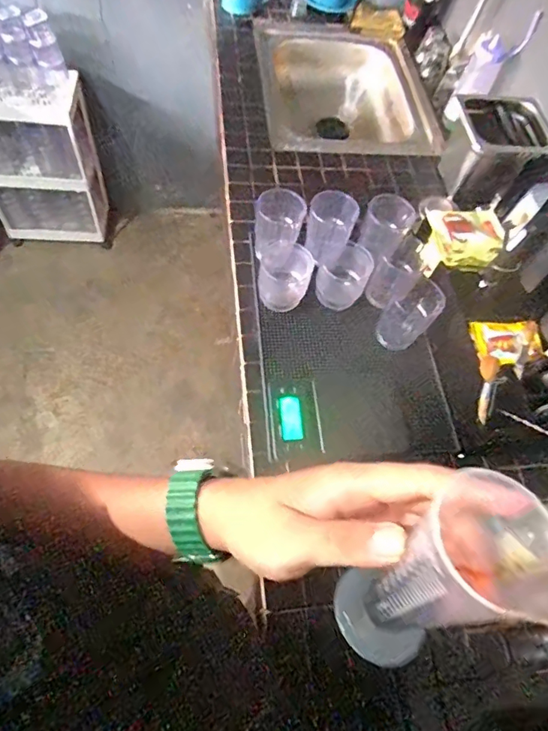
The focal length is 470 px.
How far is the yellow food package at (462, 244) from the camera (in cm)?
79.6
